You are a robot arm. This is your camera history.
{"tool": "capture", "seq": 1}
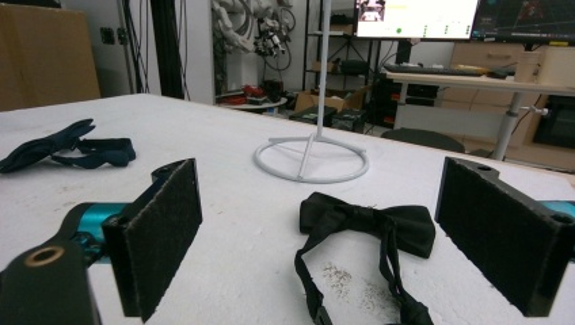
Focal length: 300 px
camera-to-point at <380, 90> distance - 2.8 m
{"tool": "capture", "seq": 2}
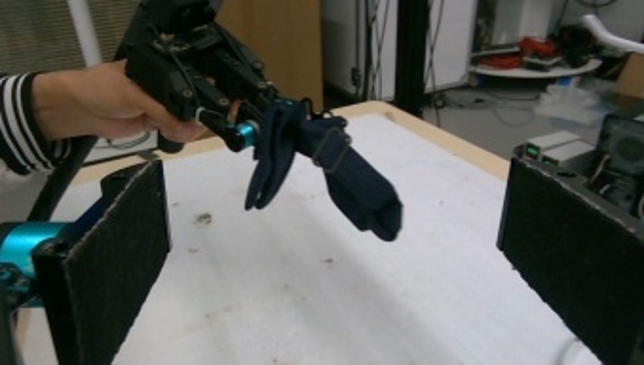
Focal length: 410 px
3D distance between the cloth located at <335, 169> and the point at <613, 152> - 1.6 m
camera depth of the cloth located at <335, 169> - 0.2 m
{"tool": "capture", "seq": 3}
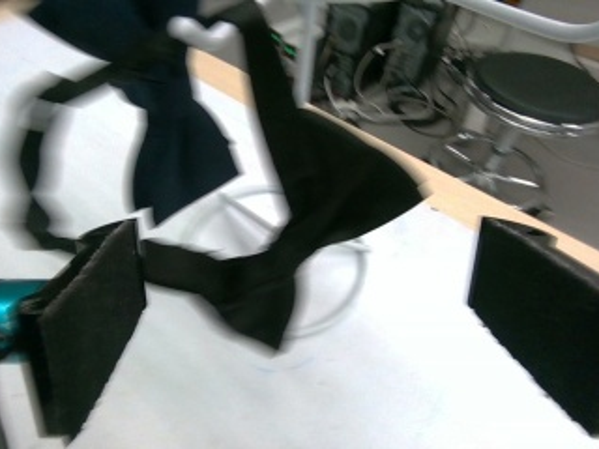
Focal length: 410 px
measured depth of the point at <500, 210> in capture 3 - 0.4 m
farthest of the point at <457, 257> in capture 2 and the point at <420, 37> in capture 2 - the point at <420, 37> in capture 2
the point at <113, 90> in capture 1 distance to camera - 2.2 m
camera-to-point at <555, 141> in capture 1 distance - 2.0 m
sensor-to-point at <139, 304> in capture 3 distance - 0.1 m
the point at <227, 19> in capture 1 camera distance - 2.7 m
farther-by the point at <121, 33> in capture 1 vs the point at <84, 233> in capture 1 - 1.9 m
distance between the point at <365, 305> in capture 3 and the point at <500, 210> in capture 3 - 0.2 m
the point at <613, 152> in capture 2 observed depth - 1.5 m
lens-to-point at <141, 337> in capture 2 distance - 0.3 m
